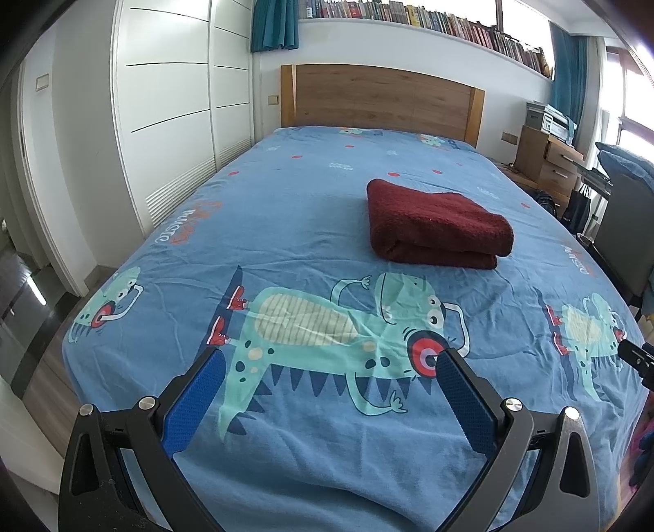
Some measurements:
### Identify whichever of the wooden headboard at (380, 100) and the blue dinosaur-print bed sheet at (311, 213) lies farther from the camera.
the wooden headboard

### What's the distance to the dark red fleecy garment at (433, 223) from the camera position (millimetres)? No need to be exact. Spell it out.
three hundred fifty-six millimetres

### depth of the surface at (119, 271)
(Unit: millimetres) No need to be exact. Spell it out.
three hundred one millimetres

### Could you check if the surface at (343, 141) is closer to the camera than 600 millimetres? True or false?
false

### Camera distance of the surface at (472, 233) (millimetres)? No need to be exact. Spell it out.
three hundred forty-eight millimetres

### The surface at (207, 436) closer than the surface at (268, 128)? True or false?
true

### Distance from the wooden headboard at (380, 100) to the blue dinosaur-print bed sheet at (311, 213) (millimetres)? No need to be exact. Spell it out.
one thousand five hundred seventy-eight millimetres

### What's the spatial distance between the surface at (268, 128) and the dark red fleecy garment at (433, 223) (millimetres)? No need to be exact. Spell it out.
one thousand nine hundred forty-five millimetres

